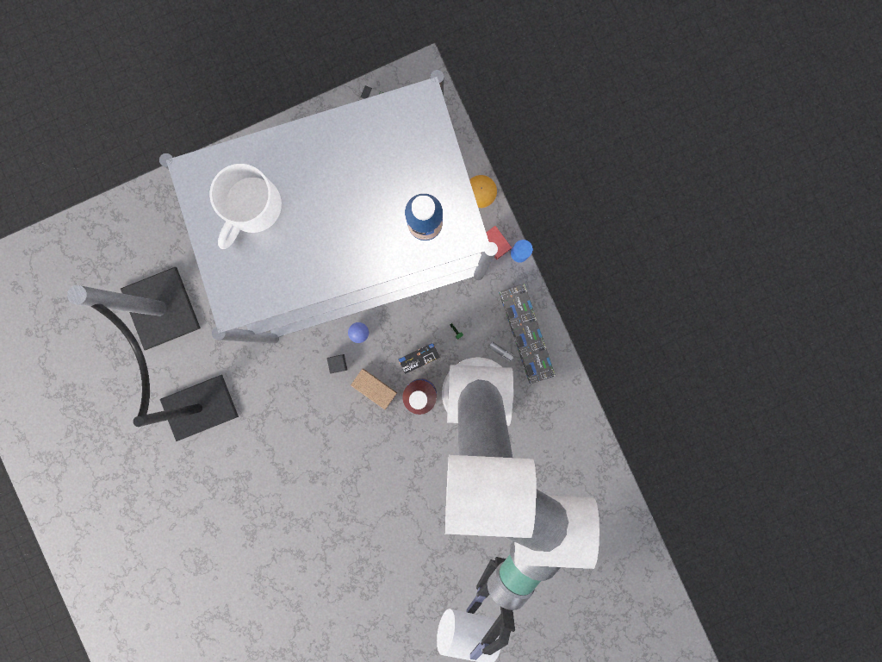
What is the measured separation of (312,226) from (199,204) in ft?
0.548

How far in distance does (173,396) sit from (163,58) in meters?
1.191

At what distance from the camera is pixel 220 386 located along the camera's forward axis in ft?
5.508

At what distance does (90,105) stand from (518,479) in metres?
1.876

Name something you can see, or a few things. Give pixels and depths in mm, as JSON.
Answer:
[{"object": "block", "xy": [500, 241], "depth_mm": 1671}]

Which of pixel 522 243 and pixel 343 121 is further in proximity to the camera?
pixel 522 243

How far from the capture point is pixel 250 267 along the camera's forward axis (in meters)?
1.275

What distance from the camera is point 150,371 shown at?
5.560ft

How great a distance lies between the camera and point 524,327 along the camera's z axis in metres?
1.656

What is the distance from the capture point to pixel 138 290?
5.524 feet

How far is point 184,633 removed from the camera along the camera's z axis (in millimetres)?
1681

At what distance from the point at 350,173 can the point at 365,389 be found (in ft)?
1.692

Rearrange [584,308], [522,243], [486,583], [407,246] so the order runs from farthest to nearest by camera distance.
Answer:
[584,308]
[522,243]
[486,583]
[407,246]

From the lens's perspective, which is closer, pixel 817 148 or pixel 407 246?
pixel 407 246

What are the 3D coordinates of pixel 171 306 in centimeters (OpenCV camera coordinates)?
(-51.5, -4.7, 168.3)

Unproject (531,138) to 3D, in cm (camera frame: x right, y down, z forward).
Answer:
(25.1, -53.2, 243.1)

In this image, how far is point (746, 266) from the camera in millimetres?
2421

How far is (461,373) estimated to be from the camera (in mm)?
1555
